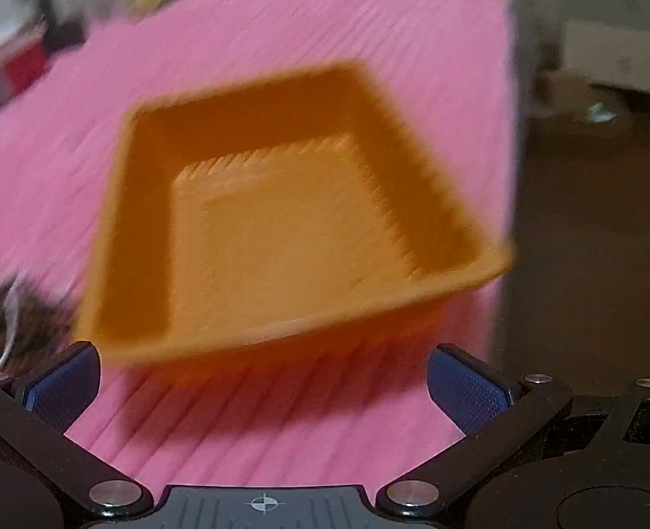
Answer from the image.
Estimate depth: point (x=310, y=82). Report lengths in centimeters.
Looks like 40cm.
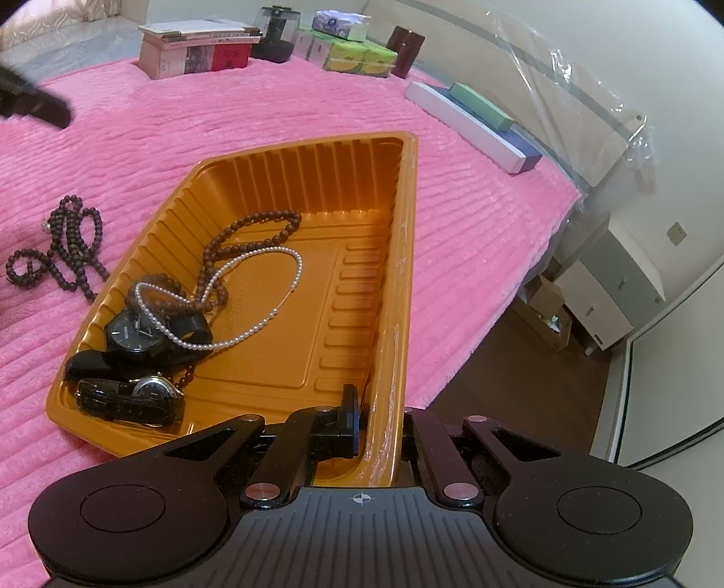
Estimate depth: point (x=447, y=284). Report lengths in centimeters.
Looks like 36cm.
